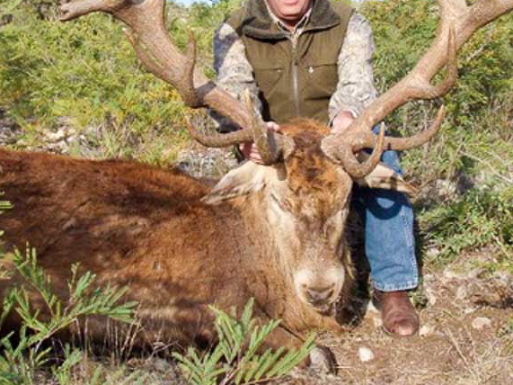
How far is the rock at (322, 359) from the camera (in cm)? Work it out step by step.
Endpoints: (321, 345), (321, 374)
True size ≈ 17.7 cm
Size in pixels = 374 - 345 = 29 px
Focal length ≈ 690 px
Distance = focal length * true size / size in pixels = 690 * 17.7 / 29 = 421.1 cm
